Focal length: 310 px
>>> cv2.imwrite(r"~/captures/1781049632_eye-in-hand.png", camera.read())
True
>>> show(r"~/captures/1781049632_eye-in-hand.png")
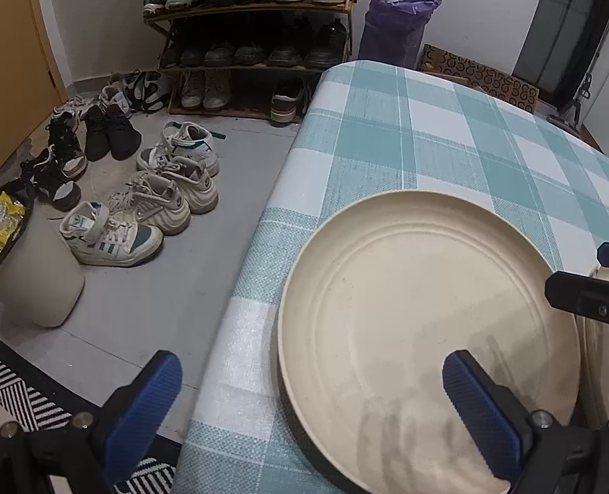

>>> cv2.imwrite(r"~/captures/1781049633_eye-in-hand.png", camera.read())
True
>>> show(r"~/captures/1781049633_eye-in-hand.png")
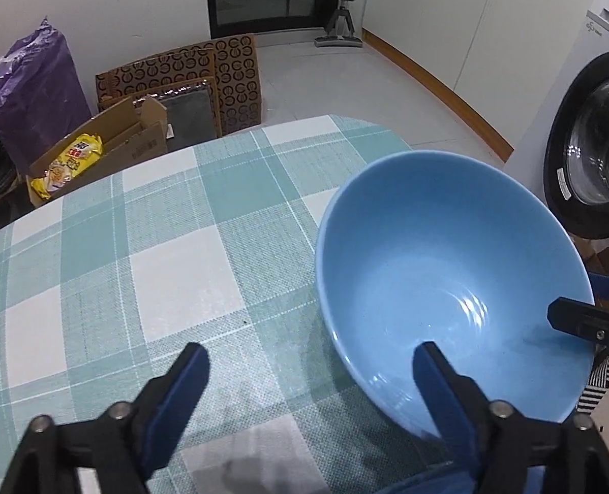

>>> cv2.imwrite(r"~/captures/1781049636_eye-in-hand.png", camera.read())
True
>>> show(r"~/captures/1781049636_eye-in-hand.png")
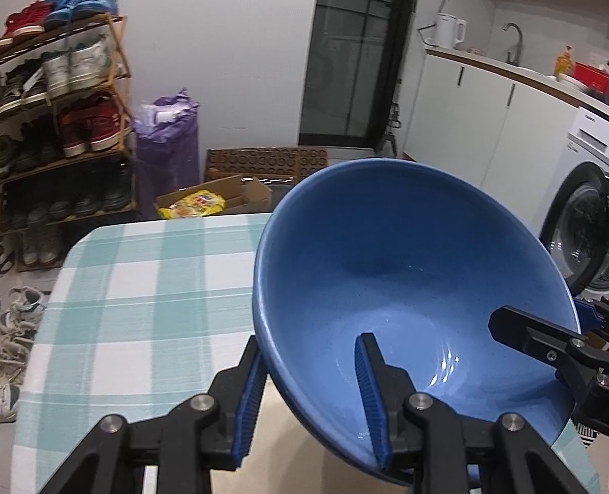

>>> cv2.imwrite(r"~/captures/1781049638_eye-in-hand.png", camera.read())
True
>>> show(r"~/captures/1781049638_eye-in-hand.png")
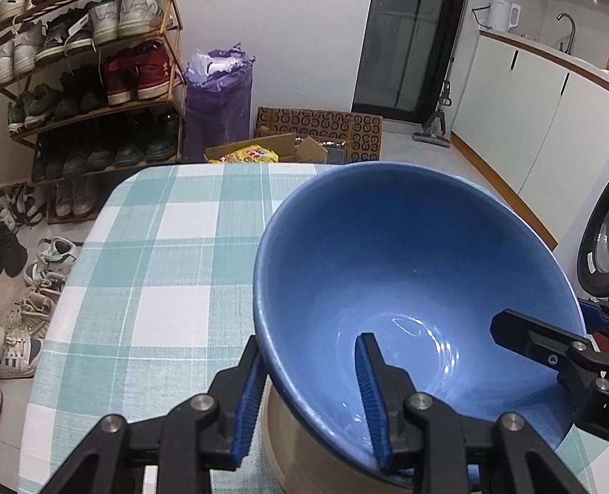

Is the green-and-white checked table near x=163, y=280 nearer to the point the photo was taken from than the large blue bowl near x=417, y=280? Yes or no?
No.

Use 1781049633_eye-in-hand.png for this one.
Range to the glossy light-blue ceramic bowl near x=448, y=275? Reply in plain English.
Judging by eye, the glossy light-blue ceramic bowl near x=448, y=275 is 214 mm from the camera.

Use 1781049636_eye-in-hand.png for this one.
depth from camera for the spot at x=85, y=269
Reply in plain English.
The camera is separated from the spot at x=85, y=269 by 409 mm.

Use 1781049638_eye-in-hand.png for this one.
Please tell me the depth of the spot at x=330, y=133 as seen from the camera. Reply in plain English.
The distance between the lens and the spot at x=330, y=133 is 1146 mm.

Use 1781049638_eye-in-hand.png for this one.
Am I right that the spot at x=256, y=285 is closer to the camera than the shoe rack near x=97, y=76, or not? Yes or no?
Yes.

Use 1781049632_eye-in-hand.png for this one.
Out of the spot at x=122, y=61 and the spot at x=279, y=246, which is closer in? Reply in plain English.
Of the spot at x=122, y=61 and the spot at x=279, y=246, the shallower in depth is the spot at x=279, y=246.

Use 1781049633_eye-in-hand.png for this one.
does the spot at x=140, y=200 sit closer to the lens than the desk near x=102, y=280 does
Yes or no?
No.

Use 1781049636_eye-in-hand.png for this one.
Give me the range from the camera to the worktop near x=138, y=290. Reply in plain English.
Looking through the camera, the worktop near x=138, y=290 is about 394 mm away.

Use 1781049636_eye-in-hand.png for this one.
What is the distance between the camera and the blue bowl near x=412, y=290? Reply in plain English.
The scene depth at the blue bowl near x=412, y=290 is 191 mm.

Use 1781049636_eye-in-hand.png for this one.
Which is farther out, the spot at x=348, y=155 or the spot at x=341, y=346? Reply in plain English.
Seen from the camera, of the spot at x=348, y=155 and the spot at x=341, y=346 the further one is the spot at x=348, y=155.

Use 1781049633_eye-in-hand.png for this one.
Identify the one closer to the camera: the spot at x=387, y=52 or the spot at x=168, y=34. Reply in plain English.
Comparing how far the spot at x=387, y=52 and the spot at x=168, y=34 are from the camera, the nearer is the spot at x=168, y=34.

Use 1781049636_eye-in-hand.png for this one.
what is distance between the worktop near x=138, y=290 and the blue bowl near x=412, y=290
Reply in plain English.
The segment joining the worktop near x=138, y=290 and the blue bowl near x=412, y=290 has a length of 368 mm.

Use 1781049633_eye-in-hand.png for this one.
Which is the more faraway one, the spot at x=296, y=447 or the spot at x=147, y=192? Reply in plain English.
Comparing the spot at x=147, y=192 and the spot at x=296, y=447, the more distant object is the spot at x=147, y=192.

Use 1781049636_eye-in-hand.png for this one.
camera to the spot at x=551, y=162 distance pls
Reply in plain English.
The z-distance from the camera to the spot at x=551, y=162 is 969 mm.

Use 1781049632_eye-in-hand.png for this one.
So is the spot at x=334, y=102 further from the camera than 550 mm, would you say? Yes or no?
No.

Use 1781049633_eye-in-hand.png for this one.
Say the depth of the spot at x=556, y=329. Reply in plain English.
The scene depth at the spot at x=556, y=329 is 132 mm.

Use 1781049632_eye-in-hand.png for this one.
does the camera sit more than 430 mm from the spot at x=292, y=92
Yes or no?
Yes.

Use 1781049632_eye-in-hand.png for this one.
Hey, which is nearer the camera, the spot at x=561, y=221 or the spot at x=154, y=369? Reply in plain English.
Measured from the camera, the closer of the spot at x=561, y=221 and the spot at x=154, y=369 is the spot at x=154, y=369.

